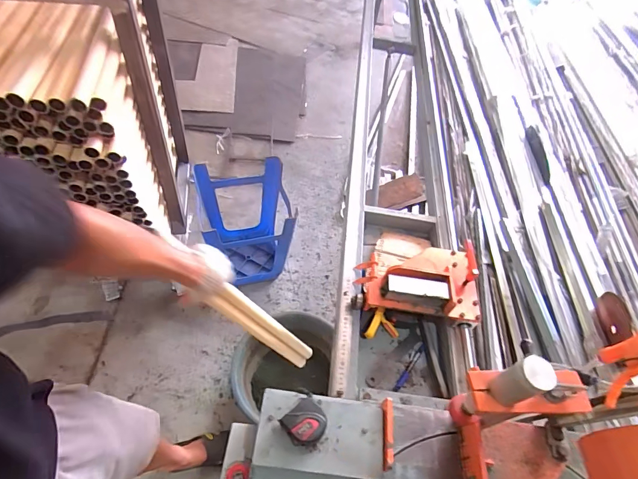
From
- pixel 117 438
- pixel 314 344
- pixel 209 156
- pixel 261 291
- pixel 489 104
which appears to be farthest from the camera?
pixel 489 104

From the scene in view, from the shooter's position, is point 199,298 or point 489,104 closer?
point 199,298

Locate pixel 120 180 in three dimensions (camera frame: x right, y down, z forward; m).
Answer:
(-0.418, -0.124, 0.782)

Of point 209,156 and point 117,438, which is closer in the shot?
point 117,438

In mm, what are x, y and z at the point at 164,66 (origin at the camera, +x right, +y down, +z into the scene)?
(-458, -516, 1105)

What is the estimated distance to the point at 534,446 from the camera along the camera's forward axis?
636mm

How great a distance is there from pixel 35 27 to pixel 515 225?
5.970 ft

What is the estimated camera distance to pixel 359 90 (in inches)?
50.09

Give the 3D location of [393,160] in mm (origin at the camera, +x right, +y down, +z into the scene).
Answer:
(436, -464, 2175)

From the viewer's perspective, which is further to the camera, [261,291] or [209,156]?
[209,156]

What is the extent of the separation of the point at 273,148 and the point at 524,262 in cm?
139.4

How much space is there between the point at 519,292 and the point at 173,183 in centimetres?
138.1

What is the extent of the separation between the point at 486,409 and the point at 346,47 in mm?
2657

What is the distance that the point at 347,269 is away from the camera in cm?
90.2

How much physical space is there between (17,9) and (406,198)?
62.75 inches

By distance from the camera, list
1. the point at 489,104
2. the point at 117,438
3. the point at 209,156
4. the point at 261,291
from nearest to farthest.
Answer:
the point at 117,438 < the point at 261,291 < the point at 209,156 < the point at 489,104

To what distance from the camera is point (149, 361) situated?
1341 mm

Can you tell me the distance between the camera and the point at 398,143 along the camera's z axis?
7.274 ft

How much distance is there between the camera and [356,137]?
119.2cm

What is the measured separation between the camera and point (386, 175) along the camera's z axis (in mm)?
2036

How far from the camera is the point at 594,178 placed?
6.261 feet

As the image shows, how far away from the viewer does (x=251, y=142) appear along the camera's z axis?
209.1cm

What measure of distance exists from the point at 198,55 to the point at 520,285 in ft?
7.75
